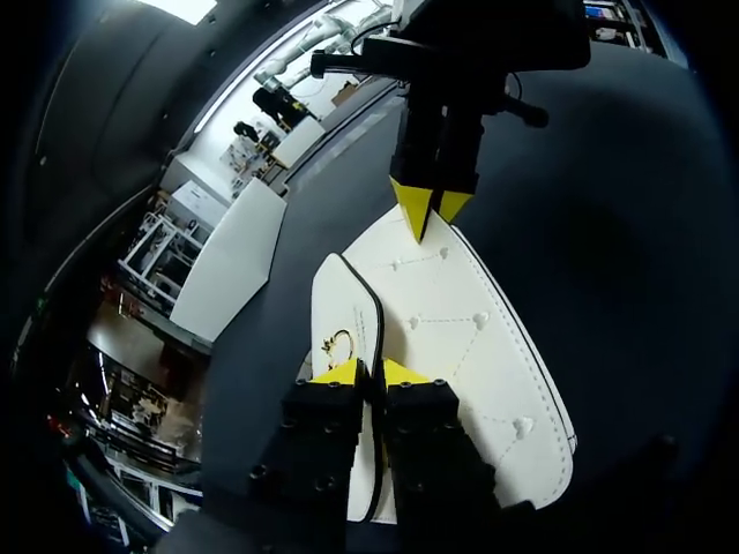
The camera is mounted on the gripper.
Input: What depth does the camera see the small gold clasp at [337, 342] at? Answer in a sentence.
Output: I'd say 5.9 in.
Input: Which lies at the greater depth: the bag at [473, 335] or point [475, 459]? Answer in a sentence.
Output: That would be the bag at [473, 335].
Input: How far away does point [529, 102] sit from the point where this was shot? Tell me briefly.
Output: Roughly 9.0 in from the viewpoint.
